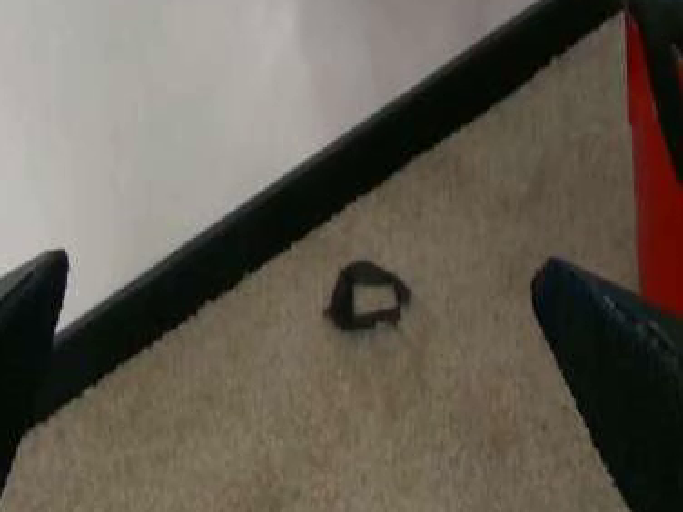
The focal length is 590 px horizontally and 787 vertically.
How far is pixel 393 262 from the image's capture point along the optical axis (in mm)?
494

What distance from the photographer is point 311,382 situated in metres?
0.438

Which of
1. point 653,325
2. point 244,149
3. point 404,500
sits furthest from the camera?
point 244,149

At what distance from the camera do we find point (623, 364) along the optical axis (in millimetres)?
103

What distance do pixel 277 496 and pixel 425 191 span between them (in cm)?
25.0

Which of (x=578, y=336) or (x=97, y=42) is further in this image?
(x=97, y=42)

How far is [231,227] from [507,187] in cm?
23.3

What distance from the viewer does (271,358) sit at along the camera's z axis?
18.07 inches

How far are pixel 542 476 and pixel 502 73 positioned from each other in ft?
1.061

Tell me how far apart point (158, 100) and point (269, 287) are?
0.150m

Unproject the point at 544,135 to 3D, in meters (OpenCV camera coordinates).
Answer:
(0.175, -0.079, 0.551)

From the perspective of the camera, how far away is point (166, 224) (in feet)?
1.556

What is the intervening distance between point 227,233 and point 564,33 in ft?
1.178

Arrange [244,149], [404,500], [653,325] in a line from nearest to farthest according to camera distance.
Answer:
[653,325], [404,500], [244,149]

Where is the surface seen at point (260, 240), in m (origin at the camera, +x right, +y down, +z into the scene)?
(-0.071, -0.010, 0.516)

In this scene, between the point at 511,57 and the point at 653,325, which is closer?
the point at 653,325

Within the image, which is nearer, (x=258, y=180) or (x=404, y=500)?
(x=404, y=500)

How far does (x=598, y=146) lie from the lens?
20.77 inches

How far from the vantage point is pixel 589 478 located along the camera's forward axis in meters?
0.356

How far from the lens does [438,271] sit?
47.8 cm

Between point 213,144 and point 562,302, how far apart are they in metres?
0.389

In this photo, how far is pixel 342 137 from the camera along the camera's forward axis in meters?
0.532

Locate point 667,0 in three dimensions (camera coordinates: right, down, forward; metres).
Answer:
(0.126, -0.075, 0.254)
